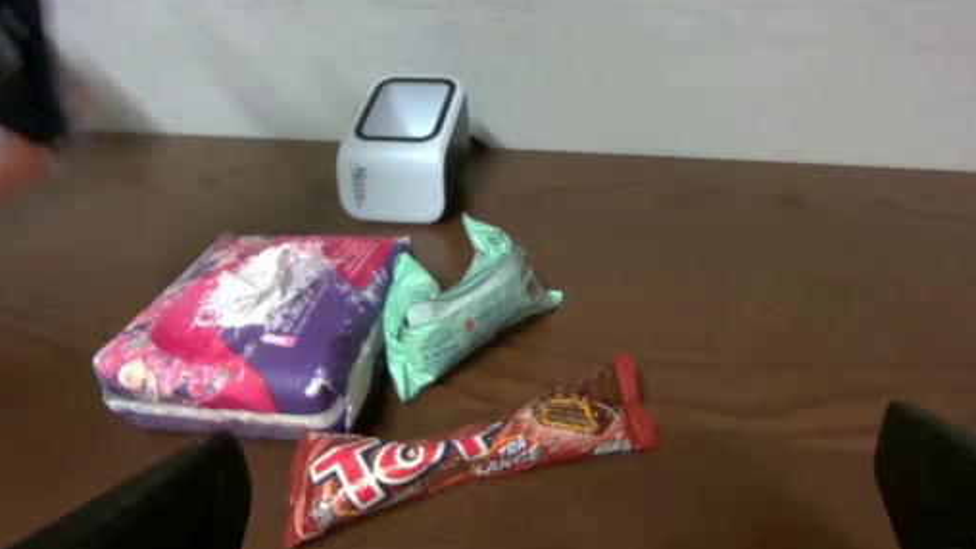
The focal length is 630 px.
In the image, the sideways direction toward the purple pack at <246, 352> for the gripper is left.
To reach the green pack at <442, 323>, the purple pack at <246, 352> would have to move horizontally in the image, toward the right.
